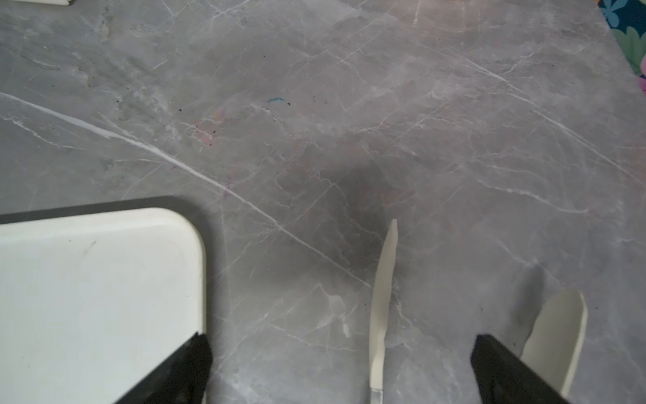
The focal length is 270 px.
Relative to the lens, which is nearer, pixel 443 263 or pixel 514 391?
pixel 514 391

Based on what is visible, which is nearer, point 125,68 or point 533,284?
point 533,284

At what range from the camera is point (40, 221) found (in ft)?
0.634

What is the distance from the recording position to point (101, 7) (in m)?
0.248

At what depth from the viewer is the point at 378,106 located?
0.714ft

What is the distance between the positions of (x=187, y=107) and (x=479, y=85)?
0.243m

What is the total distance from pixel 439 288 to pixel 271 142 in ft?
0.523

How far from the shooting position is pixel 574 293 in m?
0.162

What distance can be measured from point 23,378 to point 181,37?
248 mm

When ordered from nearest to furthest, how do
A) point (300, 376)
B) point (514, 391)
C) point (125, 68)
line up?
point (514, 391) < point (300, 376) < point (125, 68)

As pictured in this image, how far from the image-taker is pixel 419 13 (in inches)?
9.36

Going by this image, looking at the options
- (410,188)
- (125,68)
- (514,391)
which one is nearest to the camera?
(514,391)

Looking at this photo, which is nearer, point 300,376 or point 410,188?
point 300,376

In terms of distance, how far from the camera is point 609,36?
0.226 meters

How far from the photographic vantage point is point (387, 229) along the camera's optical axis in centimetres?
19.4

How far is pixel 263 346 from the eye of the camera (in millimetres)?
180

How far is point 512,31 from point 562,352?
24.4 centimetres

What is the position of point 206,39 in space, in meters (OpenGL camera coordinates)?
(-0.101, 0.133, -0.238)

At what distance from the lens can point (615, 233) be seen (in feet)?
0.613

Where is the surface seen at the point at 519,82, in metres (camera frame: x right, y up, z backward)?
(0.169, 0.096, -0.218)

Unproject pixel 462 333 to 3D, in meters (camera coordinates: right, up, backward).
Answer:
(0.094, -0.082, -0.177)

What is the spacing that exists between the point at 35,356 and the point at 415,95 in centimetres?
31.1

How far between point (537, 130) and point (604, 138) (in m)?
0.055
